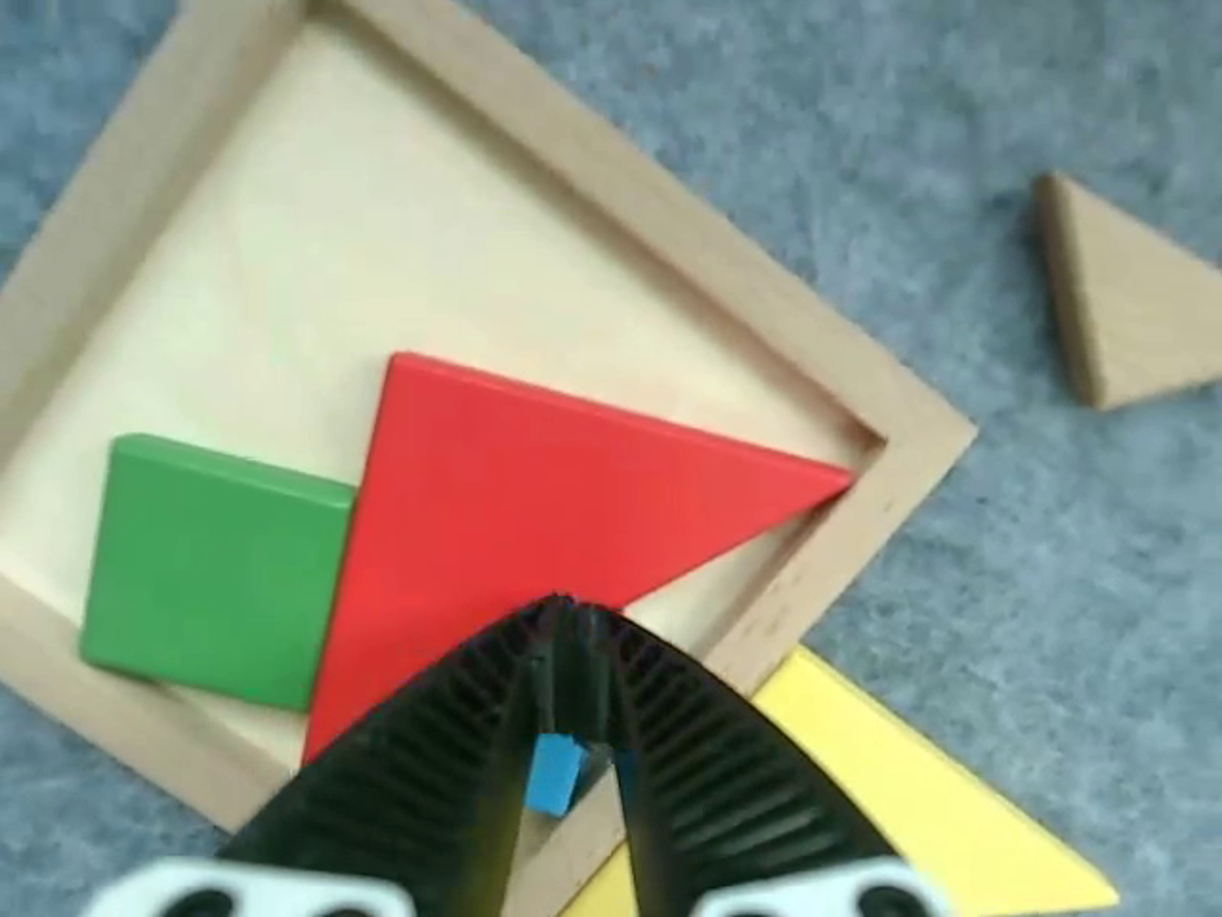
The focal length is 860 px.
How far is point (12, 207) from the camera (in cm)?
12.7
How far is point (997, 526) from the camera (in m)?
0.134
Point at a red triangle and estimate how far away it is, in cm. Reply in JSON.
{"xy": [510, 491], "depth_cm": 12.5}
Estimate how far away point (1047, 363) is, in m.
0.130
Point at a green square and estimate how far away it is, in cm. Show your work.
Pixel: (218, 553)
Opposite edges: (96, 544), (331, 597)
Span in the image = √((331 − 96)² + (597 − 544)²) = 241 px
Actual span ≈ 3.5 cm
Distance from the camera = focal length × actual span / span in the image = 860 × 3.5 / 241 = 12.5 cm
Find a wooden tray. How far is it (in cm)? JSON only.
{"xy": [325, 186], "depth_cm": 12.6}
